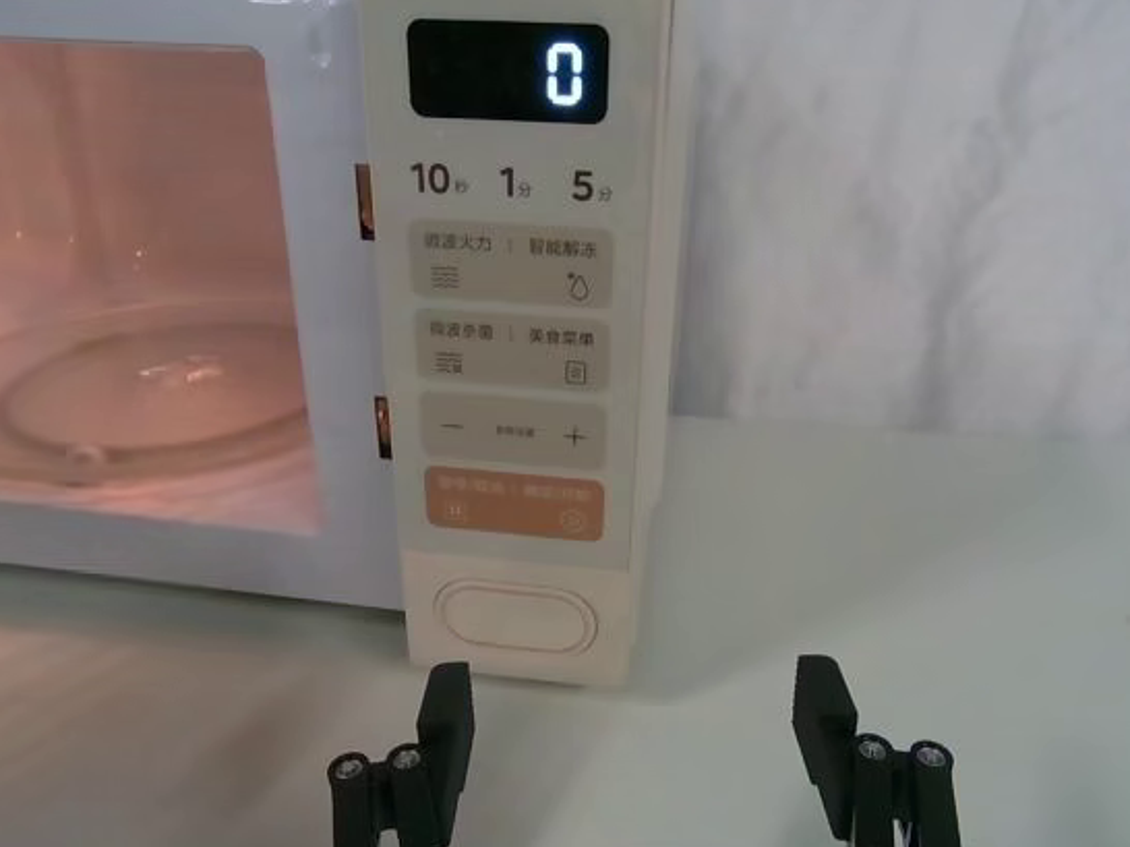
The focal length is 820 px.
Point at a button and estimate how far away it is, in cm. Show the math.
Position in the image: (510, 616)
Edge pixels: (434, 608), (597, 625)
Size in the image = √((597 - 434)² + (625 - 608)²) = 164 px
True size ≈ 5.8 cm
Distance from the camera = focal length · true size / size in the image = 820 · 5.8 / 164 = 29.0 cm
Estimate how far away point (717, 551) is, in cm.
39.7
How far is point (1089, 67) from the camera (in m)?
0.492
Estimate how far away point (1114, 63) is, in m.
0.488
